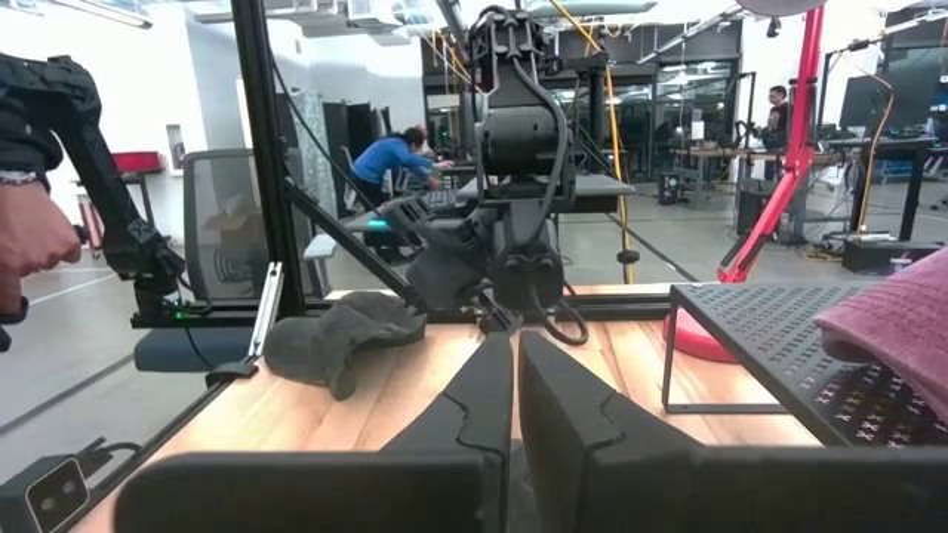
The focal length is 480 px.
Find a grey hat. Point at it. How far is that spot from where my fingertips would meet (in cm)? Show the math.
Where the fingertips would meet: pixel (517, 350), depth ≈ 10.9 cm
Grey hat: pixel (311, 345), depth ≈ 57.9 cm
Forward = object depth − fingertip depth = 57.9 − 10.9 = 47.0 cm
Right of the fingertips ≈ -20.3 cm
Down from the fingertips ≈ 7.4 cm
Straight-line distance = √(forward² + right² + down²) = √(47.0² + (-20.3)² + 7.4²) = 51.7 cm
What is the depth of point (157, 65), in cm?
432.2
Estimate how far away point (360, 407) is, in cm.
53.1
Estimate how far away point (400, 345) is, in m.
0.684
